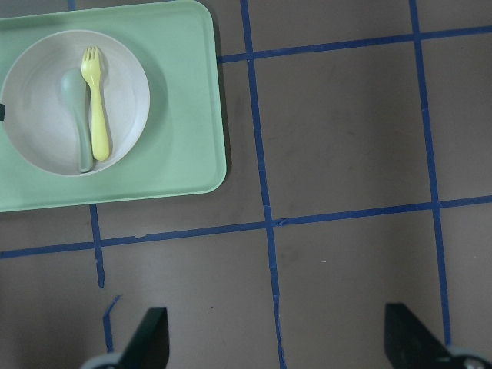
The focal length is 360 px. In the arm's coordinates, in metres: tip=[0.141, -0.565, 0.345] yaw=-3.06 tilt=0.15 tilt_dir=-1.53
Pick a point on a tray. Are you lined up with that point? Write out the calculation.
Tray: pixel (177, 157)
Going straight down, the gripper lands at: (257, 237)
Error right in the image ≈ -0.110 m
Error up in the image ≈ 0.115 m
Image right, in the arm's axes = (cos(yaw), sin(yaw)) = (cos(-3.06), sin(-3.06)) = (-0.997, -0.082)
Image up, in the arm's axes = (-sin(yaw), cos(yaw)) = (0.082, -0.997)
Move = error right × image right + error up × image up = -0.110 × (-0.997, -0.082) + 0.115 × (0.082, -0.997) = (0.119, -0.106) m
Goal = tip + move = (0.141, -0.565) + (0.119, -0.106) = (0.260, -0.671) m
Length of the move = √(0.119² + (-0.106)²) = 0.159 m
Lined up (within 0.02 m)? 0.159 ≥ 0.02, so no
